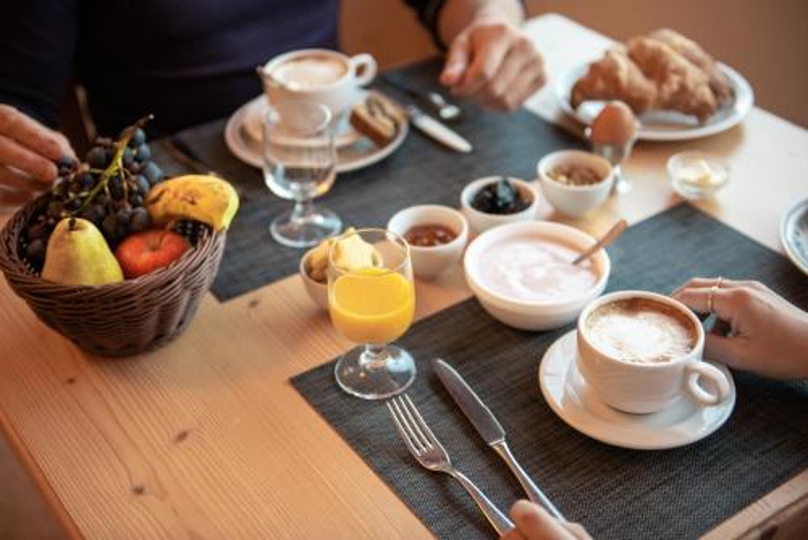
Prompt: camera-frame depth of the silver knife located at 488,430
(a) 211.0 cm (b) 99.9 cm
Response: (b) 99.9 cm

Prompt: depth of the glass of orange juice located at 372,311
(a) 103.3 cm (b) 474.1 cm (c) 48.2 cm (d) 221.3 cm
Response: (a) 103.3 cm

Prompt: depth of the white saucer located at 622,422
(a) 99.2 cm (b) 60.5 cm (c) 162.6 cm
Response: (a) 99.2 cm

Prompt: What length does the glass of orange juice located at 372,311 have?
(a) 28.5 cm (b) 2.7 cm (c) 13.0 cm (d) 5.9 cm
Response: (c) 13.0 cm

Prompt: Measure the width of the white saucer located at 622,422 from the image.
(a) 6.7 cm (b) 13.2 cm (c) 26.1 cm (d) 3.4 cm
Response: (b) 13.2 cm

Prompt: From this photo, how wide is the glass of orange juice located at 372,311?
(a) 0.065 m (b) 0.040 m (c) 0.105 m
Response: (a) 0.065 m

